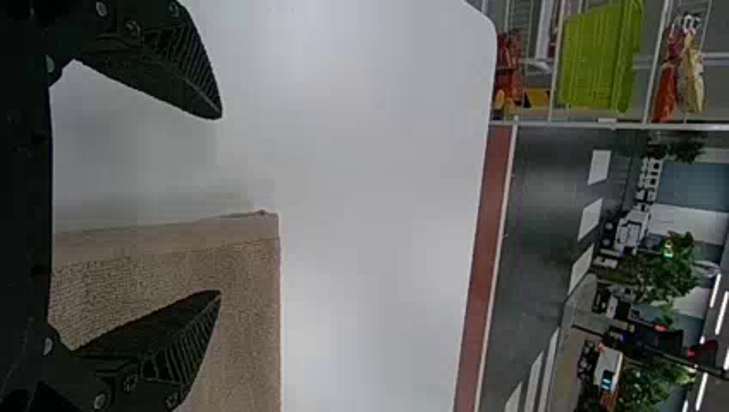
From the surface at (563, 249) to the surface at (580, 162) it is 1.25m.
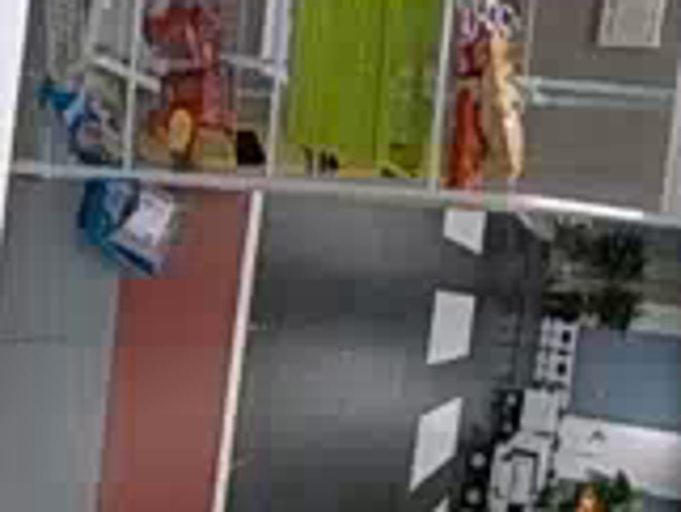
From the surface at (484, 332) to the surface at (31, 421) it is 7.48m.
